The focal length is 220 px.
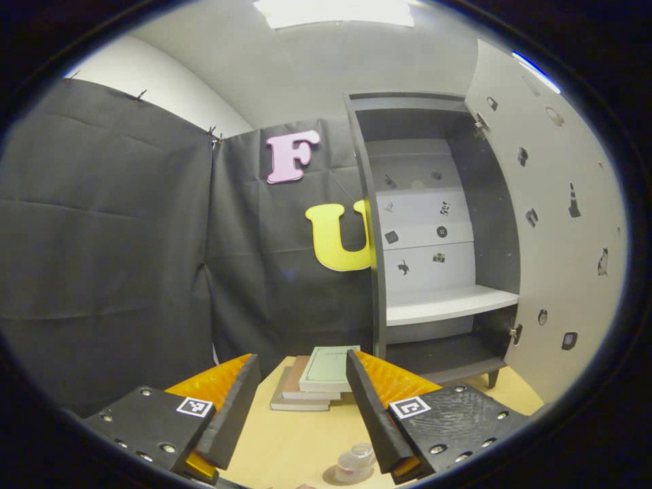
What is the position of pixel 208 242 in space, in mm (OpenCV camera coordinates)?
(-604, -11, 999)

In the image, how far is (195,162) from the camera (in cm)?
98.1

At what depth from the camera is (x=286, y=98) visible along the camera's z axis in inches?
81.56

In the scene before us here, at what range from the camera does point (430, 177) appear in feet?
2.343

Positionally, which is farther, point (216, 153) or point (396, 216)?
point (216, 153)

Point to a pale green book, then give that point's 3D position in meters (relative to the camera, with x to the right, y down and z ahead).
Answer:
[328, 368], at (0.018, 0.437, 0.575)

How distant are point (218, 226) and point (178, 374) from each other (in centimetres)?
84.8

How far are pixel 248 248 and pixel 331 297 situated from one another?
0.463 metres

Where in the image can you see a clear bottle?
(355, 462)

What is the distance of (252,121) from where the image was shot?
2.538 metres

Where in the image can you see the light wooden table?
(297, 441)

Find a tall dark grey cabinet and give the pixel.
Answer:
[375, 223]

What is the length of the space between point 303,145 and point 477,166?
0.846m

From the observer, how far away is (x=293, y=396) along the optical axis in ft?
1.586

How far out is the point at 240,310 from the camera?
957 mm

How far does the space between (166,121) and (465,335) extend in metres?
1.731

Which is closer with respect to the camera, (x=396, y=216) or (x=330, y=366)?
(x=330, y=366)

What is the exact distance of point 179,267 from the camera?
2.654 ft

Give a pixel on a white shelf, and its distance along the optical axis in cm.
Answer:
(450, 303), 47.1 cm

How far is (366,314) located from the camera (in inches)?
33.49

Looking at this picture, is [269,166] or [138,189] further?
[269,166]

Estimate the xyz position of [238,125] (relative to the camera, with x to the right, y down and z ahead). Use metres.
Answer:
(-1.071, -1.727, 2.210)
